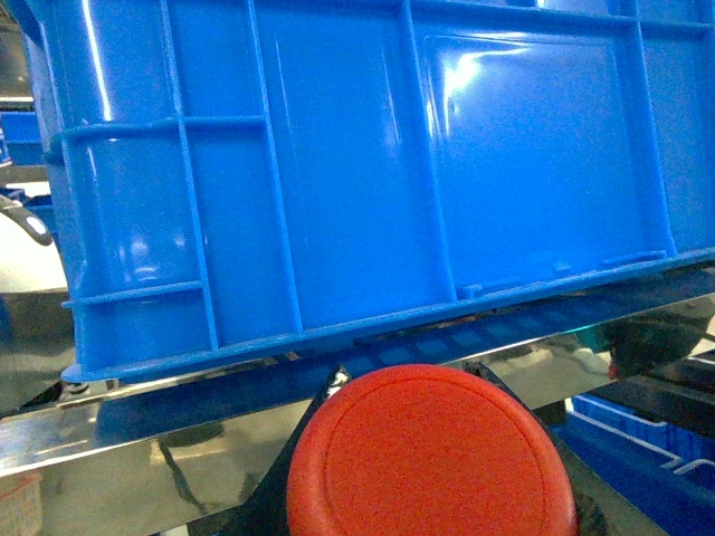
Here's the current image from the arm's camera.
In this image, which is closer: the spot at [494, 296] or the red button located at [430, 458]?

red button located at [430, 458]

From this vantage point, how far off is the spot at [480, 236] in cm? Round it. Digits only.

16

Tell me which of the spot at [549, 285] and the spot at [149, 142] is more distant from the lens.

spot at [549, 285]

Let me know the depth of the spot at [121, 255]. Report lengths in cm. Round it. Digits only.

12

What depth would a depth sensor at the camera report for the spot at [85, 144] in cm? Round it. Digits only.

11

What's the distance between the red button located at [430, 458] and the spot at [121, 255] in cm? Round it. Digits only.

10

